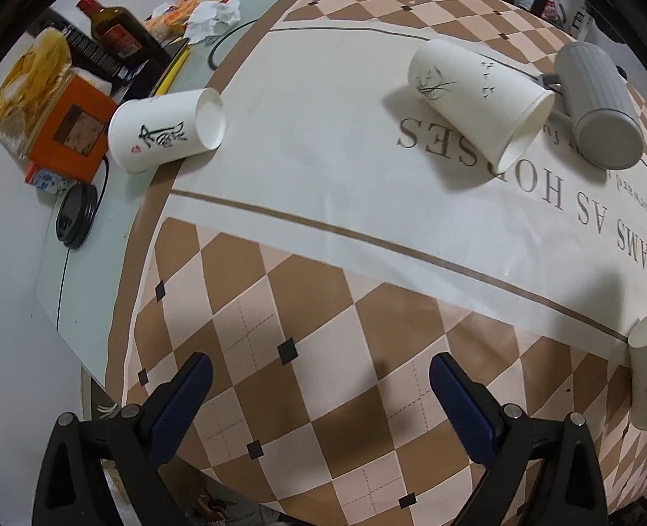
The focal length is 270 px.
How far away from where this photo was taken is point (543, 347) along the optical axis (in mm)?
129

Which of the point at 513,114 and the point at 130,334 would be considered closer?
the point at 513,114

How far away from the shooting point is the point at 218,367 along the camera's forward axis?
16.9 centimetres

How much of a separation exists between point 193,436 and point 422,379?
0.180m

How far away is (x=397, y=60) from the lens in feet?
0.599

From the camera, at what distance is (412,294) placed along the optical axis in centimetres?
15.4

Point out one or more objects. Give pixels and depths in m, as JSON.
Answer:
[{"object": "checkered cloth", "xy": [318, 395], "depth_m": 0.154}]

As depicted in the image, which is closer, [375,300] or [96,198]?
[375,300]

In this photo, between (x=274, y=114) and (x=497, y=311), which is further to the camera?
(x=274, y=114)

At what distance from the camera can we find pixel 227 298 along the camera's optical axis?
0.175 m

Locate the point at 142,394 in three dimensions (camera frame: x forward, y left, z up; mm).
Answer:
(179, 164, -117)

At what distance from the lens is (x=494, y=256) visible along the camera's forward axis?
0.480 ft

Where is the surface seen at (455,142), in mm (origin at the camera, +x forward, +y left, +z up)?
(162, -95, 88)

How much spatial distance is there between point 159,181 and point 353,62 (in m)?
0.209

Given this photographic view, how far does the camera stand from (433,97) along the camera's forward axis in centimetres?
14.1

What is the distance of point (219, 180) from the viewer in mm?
193

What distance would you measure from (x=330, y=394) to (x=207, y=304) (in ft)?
0.344

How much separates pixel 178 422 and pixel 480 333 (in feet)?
0.540
